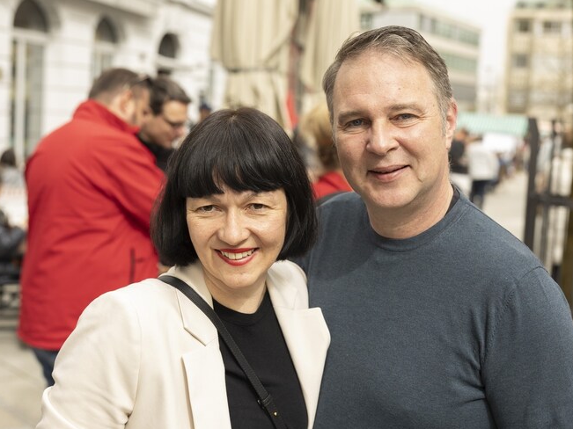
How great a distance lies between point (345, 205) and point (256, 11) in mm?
4416

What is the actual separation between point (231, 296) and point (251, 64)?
4678 millimetres

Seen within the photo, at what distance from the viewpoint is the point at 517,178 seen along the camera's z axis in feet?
123

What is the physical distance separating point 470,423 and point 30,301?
7.92 ft

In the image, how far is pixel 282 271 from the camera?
2.03 meters

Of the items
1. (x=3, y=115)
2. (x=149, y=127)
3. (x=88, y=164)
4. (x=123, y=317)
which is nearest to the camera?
(x=123, y=317)

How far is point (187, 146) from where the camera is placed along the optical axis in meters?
1.76

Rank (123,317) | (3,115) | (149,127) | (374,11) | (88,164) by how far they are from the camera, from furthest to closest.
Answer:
(3,115)
(374,11)
(149,127)
(88,164)
(123,317)

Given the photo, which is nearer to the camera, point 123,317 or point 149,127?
point 123,317

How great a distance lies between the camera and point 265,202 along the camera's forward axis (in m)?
1.77

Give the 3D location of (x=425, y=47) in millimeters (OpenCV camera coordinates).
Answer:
(319, -385, 1738)

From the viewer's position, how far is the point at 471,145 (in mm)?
17467

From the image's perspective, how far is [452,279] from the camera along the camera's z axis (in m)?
1.68

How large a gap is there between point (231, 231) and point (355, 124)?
386mm

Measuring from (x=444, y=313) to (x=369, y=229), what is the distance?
0.35 metres

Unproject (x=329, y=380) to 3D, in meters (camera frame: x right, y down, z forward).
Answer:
(0.11, 0.41, 1.86)

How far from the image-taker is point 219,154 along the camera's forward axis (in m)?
1.71

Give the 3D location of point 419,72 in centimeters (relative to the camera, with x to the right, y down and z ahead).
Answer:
(30, -32, 171)

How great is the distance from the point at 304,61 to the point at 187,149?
5208mm

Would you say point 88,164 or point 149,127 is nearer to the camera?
point 88,164

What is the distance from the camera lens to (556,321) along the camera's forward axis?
153 cm

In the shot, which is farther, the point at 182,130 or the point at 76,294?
the point at 182,130

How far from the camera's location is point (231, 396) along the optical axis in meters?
1.72
